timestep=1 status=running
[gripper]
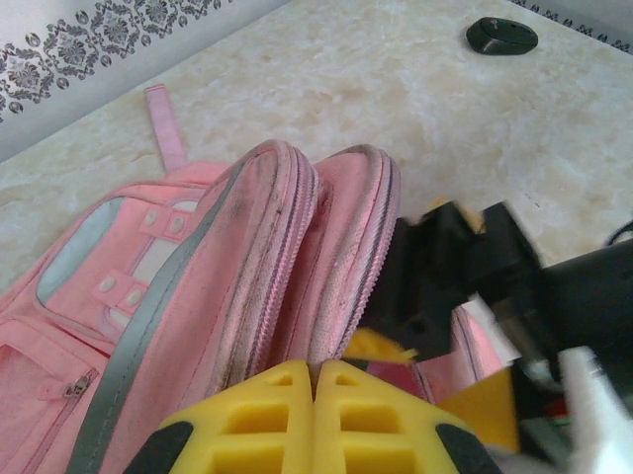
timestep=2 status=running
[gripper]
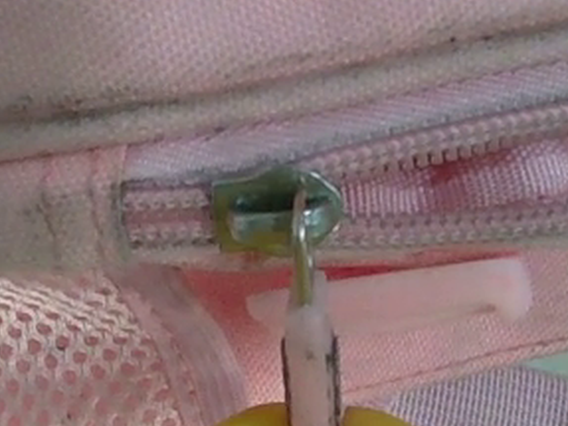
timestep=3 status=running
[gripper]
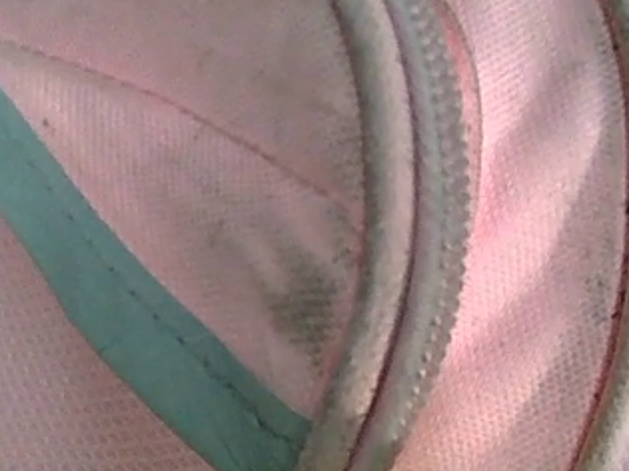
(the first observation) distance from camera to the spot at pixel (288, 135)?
0.481 m
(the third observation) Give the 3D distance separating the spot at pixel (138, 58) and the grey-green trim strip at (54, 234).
0.030 m
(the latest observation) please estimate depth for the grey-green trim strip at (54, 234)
0.115 m
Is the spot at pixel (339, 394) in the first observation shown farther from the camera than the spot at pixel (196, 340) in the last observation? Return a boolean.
false
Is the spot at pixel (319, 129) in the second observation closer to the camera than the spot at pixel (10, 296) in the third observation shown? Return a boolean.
true
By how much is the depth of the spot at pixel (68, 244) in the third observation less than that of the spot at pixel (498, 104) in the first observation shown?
0.387 m
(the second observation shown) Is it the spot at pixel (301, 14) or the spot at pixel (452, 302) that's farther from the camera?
the spot at pixel (452, 302)
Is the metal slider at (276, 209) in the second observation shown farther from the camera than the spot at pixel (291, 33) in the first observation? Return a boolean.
false
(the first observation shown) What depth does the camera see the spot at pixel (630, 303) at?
0.117 m
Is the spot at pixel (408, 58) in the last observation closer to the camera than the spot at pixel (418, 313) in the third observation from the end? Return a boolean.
true
